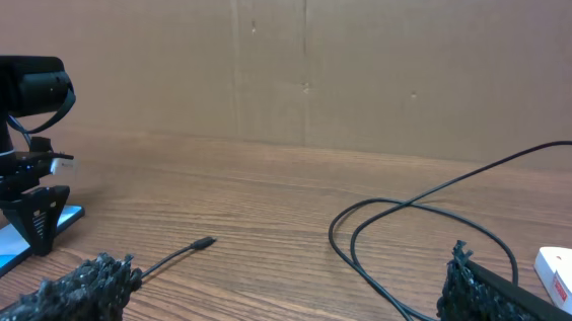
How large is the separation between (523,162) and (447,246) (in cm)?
29.5

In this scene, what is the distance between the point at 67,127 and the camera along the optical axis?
82.2 centimetres

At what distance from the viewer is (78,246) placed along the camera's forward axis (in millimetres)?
404

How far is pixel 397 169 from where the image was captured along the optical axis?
1.839 feet

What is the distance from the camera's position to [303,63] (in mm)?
605

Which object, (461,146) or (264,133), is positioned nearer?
(461,146)

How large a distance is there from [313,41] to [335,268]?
403 millimetres

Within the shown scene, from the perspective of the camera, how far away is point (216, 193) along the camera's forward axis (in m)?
0.506

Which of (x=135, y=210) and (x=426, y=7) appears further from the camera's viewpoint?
(x=426, y=7)

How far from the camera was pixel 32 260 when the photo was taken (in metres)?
0.383

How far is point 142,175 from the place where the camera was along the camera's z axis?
571 millimetres

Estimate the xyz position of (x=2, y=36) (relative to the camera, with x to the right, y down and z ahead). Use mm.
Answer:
(-699, -306, 806)

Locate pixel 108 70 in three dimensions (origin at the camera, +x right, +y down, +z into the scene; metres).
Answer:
(-0.406, -0.206, 0.747)

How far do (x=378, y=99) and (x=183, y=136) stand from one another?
1.399ft

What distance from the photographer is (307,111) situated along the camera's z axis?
2.095ft

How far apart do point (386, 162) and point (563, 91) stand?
28.7cm

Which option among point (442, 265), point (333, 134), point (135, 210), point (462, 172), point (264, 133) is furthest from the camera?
point (264, 133)

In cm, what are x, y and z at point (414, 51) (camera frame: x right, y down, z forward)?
(21.4, -18.3, 54.1)

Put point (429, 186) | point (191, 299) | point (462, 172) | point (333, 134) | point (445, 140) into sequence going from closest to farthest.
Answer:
point (191, 299) < point (429, 186) < point (462, 172) < point (445, 140) < point (333, 134)

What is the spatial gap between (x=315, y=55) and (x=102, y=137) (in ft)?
1.682

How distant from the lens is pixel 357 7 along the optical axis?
54.1 centimetres

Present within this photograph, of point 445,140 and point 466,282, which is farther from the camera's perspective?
point 445,140

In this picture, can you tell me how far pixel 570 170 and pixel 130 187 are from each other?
28.49 inches
